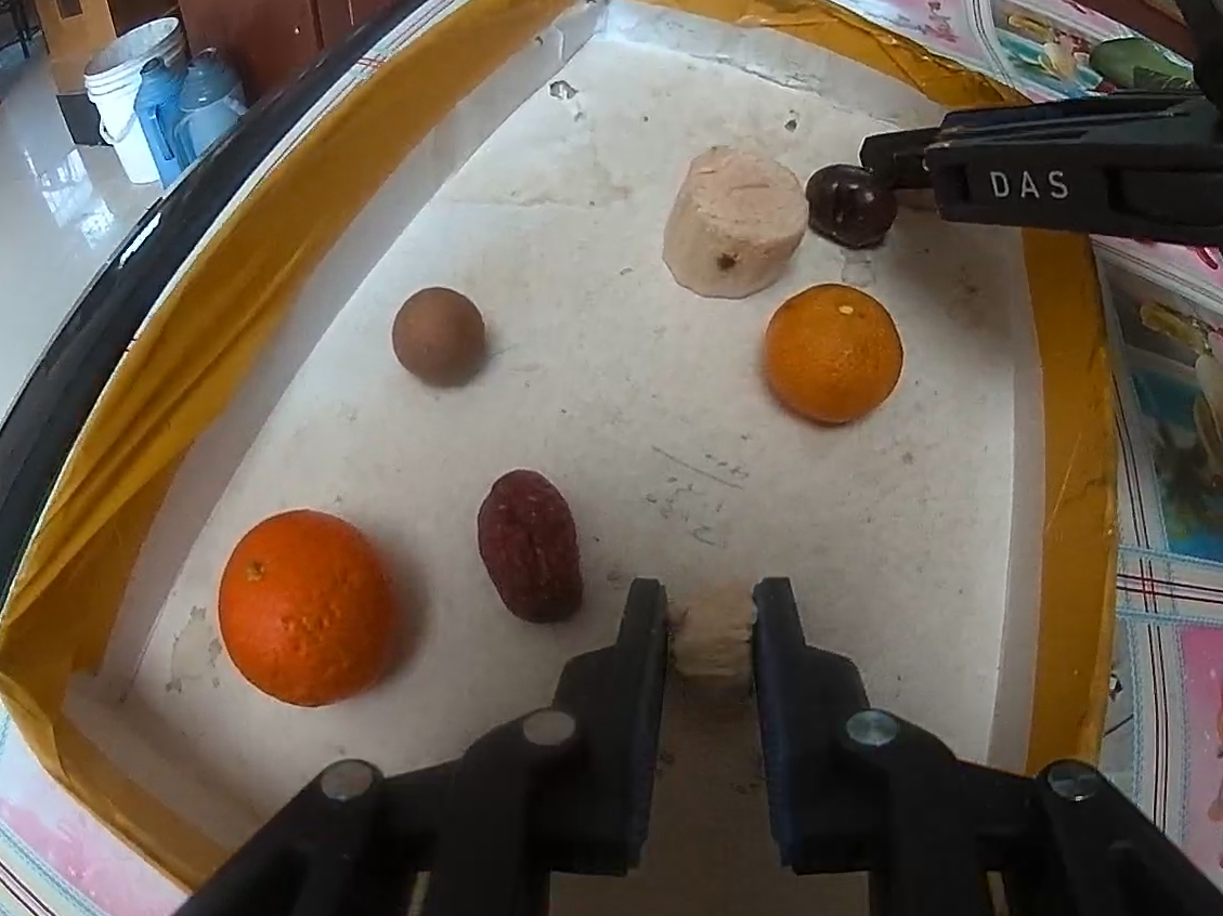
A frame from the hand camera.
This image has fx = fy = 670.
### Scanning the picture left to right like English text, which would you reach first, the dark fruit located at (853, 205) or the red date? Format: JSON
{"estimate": "the red date"}

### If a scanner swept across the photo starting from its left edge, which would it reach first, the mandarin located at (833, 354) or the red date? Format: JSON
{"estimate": "the red date"}

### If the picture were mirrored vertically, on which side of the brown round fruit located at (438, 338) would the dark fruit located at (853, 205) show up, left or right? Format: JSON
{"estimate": "right"}

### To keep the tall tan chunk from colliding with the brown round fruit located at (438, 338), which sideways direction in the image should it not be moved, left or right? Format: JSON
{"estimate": "left"}

